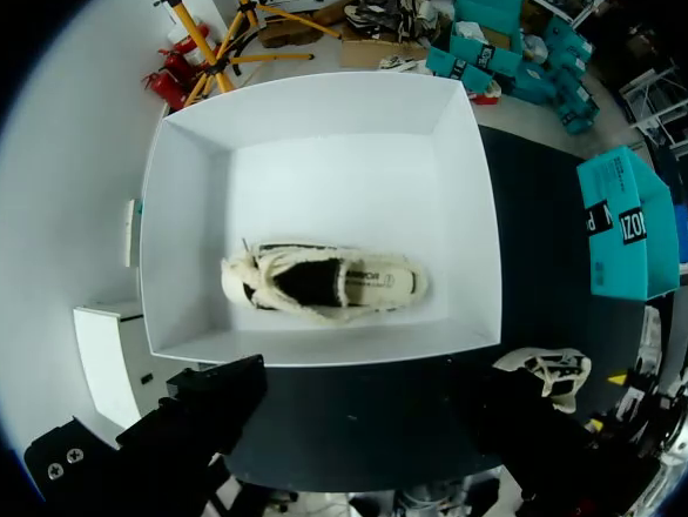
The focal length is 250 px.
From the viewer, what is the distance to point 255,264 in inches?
11.02

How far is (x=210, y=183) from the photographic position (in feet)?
1.165

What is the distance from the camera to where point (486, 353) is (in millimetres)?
329

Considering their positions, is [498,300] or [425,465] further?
[425,465]

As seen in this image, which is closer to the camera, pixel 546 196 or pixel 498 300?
pixel 498 300

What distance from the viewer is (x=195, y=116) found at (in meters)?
0.245

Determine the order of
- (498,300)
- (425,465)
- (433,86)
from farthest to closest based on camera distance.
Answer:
1. (425,465)
2. (433,86)
3. (498,300)

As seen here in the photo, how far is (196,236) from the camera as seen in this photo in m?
0.326

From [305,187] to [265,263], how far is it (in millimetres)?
143

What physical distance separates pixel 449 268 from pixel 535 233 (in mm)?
197

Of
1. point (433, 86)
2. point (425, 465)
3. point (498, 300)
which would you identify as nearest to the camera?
point (498, 300)

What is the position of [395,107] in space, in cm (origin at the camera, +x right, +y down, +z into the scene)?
(6.5, -20.0, 27.9)

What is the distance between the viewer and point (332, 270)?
0.278 metres

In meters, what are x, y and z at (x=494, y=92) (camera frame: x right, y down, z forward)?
(0.846, -0.977, 0.988)

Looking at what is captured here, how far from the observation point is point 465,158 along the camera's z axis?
0.794ft

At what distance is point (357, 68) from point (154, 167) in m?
1.297

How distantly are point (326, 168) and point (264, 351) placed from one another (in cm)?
26.1

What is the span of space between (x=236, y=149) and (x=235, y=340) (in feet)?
0.971

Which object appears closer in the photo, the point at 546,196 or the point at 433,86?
the point at 433,86

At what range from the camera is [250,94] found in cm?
23.2

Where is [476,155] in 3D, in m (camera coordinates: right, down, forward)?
(0.136, -0.110, 0.217)

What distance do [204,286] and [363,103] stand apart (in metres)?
0.343

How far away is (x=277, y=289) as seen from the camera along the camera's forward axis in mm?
268
